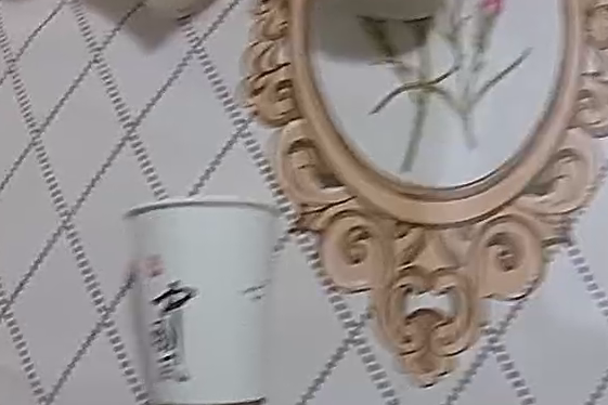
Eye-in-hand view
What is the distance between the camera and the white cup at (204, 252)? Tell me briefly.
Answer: About 11.3 in from the camera.
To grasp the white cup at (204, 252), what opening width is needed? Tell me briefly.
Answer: About 2.3 in across.
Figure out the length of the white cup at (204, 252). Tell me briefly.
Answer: Around 3.6 in long.
